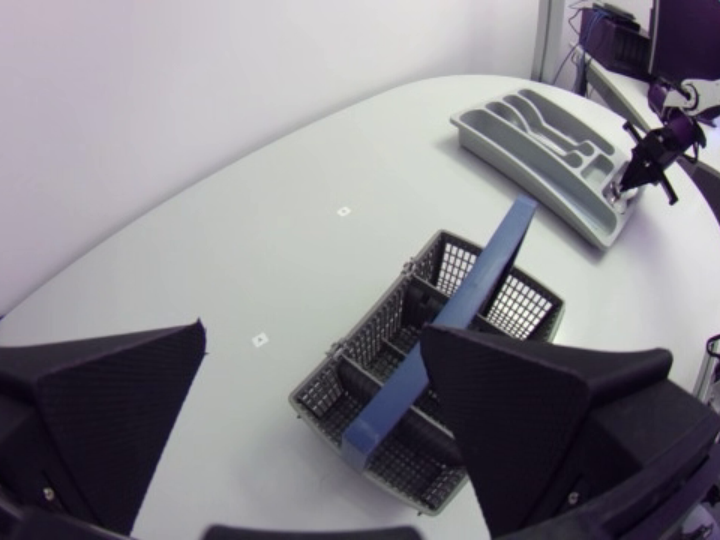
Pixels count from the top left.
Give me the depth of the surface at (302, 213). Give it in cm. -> 52.7 cm
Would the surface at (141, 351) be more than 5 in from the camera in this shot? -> no
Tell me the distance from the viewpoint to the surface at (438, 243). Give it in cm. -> 34.0 cm
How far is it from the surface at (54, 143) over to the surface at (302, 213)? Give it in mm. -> 453 mm
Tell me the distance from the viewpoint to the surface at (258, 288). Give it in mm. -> 451 mm
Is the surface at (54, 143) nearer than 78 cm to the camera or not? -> yes
